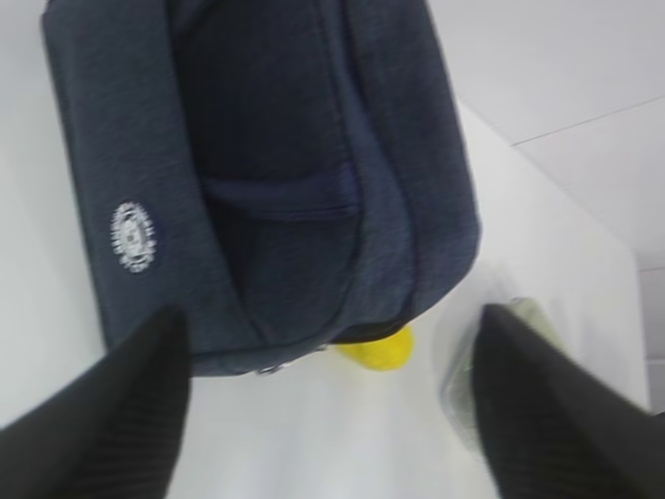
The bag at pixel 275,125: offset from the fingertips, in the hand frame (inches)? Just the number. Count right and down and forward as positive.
-0.8, -0.5, 4.9

